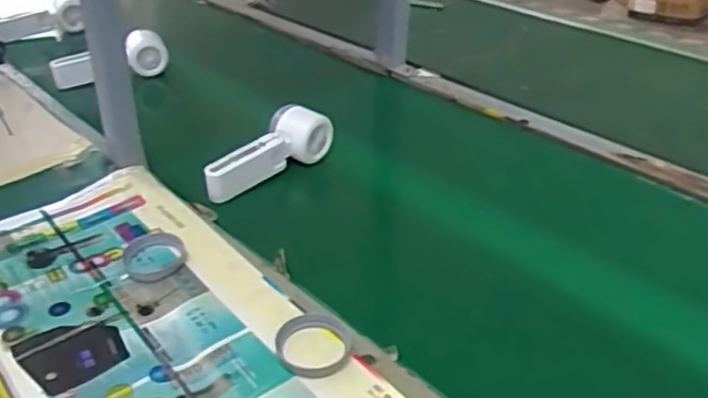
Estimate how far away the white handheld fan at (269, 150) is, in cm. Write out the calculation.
Endpoints: (203, 177), (331, 121)
Physical size ≈ 15.5 cm
Size in pixels = √((331 − 203)² + (177 − 121)²) = 140 px
Focal length ≈ 710 px
Distance from the camera = focal length × physical size / size in pixels = 710 × 15.5 / 140 = 78.6 cm
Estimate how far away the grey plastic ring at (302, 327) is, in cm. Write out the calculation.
Endpoints: (274, 346), (353, 346)
Physical size ≈ 6.3 cm
Size in pixels = 353 − 274 = 79 px
Distance from the camera = focal length × physical size / size in pixels = 710 × 6.3 / 79 = 56.6 cm
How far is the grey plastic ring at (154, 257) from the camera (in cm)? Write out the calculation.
Endpoints: (121, 257), (187, 257)
Physical size ≈ 6.2 cm
Size in pixels = 187 − 121 = 66 px
Distance from the camera = focal length × physical size / size in pixels = 710 × 6.2 / 66 = 66.7 cm
